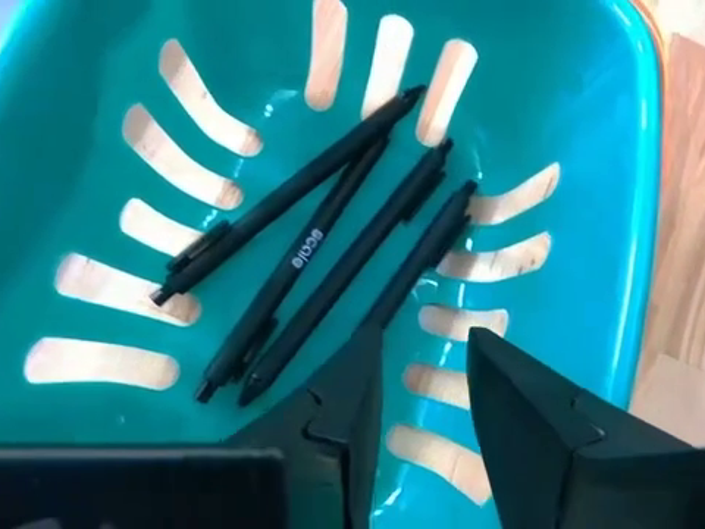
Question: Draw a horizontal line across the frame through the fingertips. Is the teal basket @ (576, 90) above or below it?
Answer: Above

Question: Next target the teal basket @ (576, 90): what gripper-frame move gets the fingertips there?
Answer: Right 1.9 inches, then up 2.3 inches, then forward 2.5 inches

